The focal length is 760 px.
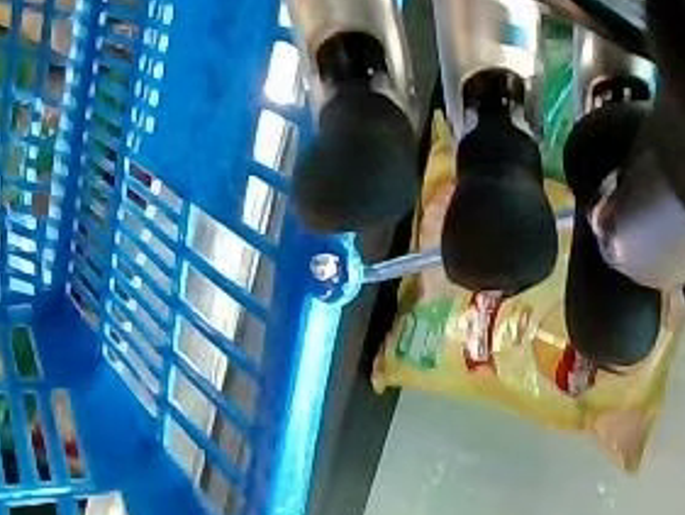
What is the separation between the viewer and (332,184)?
0.412ft

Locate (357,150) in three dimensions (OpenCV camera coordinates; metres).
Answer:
(0.003, -0.017, 0.127)

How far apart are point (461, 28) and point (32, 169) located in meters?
0.275

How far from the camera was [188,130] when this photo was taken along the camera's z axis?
0.282 m

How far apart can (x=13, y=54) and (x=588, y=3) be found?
1.024 ft

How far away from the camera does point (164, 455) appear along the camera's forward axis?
0.965 feet

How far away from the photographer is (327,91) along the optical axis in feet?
0.452

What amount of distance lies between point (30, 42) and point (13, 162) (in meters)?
0.052

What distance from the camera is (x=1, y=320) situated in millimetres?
375

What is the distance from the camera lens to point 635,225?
9.4cm

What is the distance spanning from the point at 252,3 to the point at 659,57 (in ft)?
0.612

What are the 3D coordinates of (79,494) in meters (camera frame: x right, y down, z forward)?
(-0.088, 0.082, 0.283)

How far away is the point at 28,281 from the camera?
15.00 inches

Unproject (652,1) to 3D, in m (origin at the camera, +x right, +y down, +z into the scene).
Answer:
(0.028, -0.024, 0.067)

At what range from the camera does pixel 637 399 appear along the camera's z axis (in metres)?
0.532

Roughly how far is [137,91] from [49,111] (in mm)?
62

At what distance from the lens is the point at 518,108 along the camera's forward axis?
0.142 meters

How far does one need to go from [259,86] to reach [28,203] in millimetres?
179
